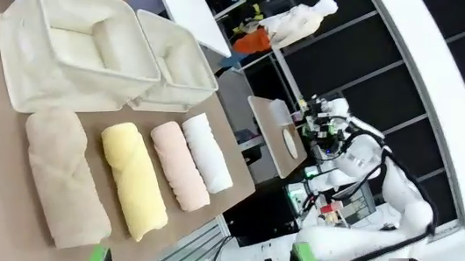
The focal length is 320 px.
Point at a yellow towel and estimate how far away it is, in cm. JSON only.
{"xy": [126, 155], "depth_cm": 57.2}
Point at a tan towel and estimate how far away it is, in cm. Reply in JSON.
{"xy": [78, 221], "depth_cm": 40.8}
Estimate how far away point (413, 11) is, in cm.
325.7
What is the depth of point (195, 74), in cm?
93.5
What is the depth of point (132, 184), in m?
0.566
